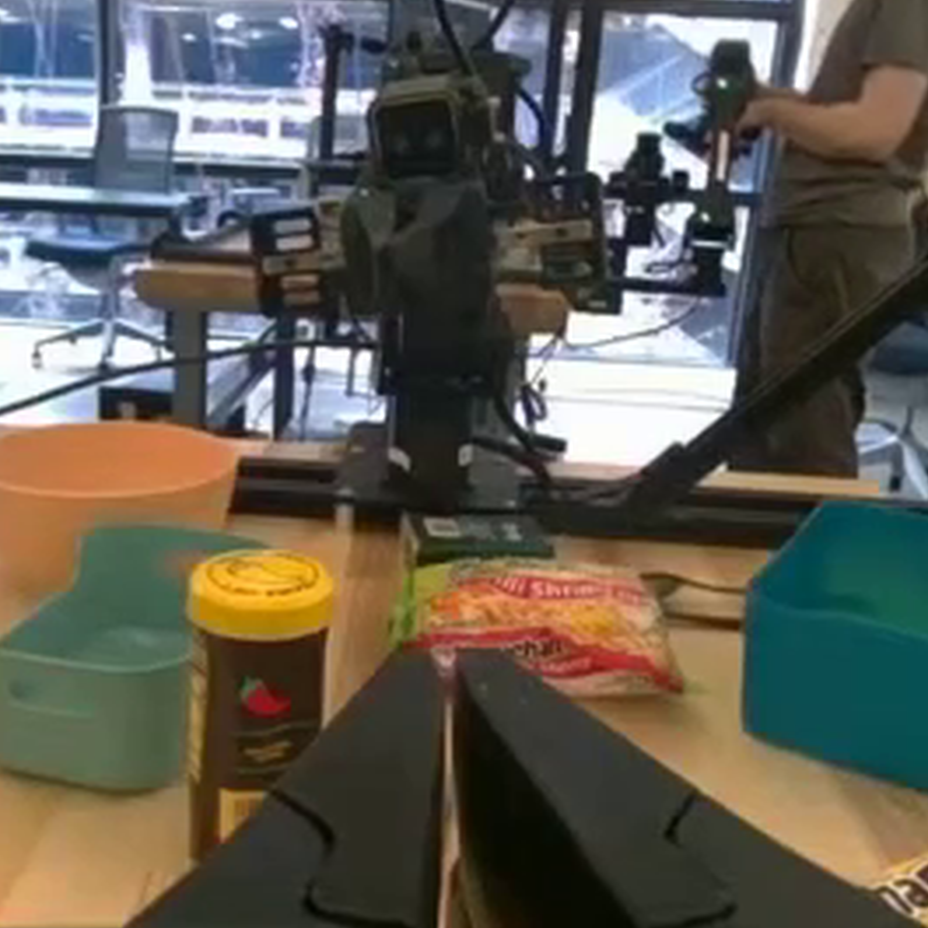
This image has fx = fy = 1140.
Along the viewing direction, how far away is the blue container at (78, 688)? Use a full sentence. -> The camera is separated from the blue container at (78, 688) by 42.2 cm.
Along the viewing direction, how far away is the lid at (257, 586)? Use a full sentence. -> The camera is separated from the lid at (257, 586) by 36.8 cm.
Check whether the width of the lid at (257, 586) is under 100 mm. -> yes
